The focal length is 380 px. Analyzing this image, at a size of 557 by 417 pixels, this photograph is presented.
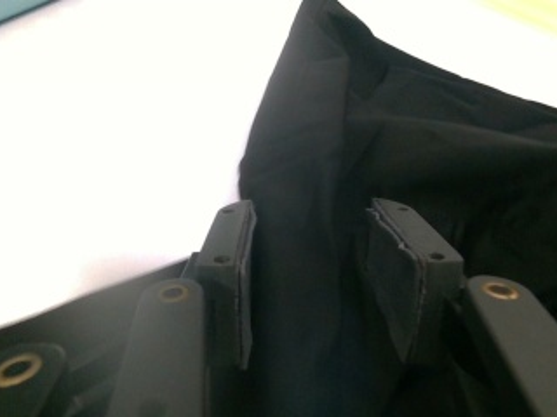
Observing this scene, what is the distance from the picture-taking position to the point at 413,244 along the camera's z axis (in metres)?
0.08

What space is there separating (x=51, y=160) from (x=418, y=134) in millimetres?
167

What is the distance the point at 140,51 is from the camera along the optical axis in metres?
0.21

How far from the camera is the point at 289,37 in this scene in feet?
0.67

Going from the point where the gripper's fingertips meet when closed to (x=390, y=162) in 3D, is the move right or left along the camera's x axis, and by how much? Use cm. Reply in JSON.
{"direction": "right", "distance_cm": 4.2}

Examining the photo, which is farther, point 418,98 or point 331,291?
point 418,98

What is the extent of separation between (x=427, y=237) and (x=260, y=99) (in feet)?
0.42

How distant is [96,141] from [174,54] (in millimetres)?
68

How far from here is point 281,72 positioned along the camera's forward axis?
193 mm

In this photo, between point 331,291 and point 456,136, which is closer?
point 331,291

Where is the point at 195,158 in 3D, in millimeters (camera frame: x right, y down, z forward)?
(-37, -22, 171)

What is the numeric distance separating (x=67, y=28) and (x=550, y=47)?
0.28 meters

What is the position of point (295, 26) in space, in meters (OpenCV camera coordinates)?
(0.009, -0.101, 0.209)

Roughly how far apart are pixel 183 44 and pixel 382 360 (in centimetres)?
19.0

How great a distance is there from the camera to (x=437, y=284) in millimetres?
73

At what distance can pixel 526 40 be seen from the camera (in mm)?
221

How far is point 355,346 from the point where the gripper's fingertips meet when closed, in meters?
0.04

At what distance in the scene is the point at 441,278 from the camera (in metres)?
0.07

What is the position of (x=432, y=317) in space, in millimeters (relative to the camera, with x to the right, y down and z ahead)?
(30, 21, 74)

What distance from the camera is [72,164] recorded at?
167 mm

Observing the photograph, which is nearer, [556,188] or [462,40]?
[556,188]

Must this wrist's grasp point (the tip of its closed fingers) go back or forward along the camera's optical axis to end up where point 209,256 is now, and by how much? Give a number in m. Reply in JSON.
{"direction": "back", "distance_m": 0.034}

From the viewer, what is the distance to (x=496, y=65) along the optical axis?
210 millimetres

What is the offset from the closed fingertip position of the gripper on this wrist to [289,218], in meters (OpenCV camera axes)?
(-0.004, -0.003, 0.039)

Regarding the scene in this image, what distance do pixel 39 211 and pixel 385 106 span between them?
0.540 ft
